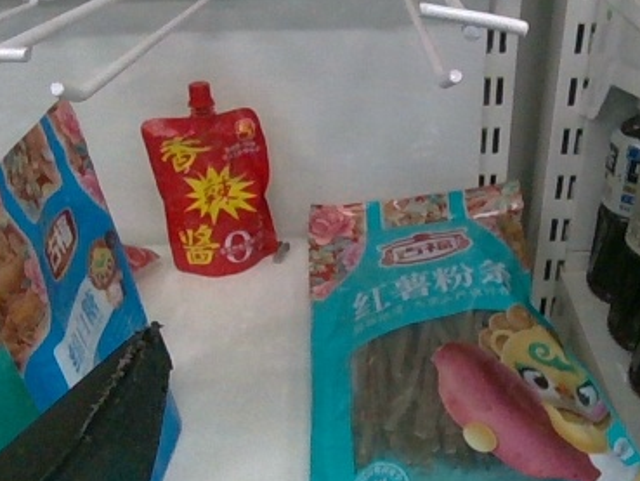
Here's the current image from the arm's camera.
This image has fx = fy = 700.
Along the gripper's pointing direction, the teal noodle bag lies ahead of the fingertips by 8.8 inches.
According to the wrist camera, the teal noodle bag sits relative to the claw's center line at 10.1 inches down.
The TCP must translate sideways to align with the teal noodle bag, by 2.1 inches to the right.
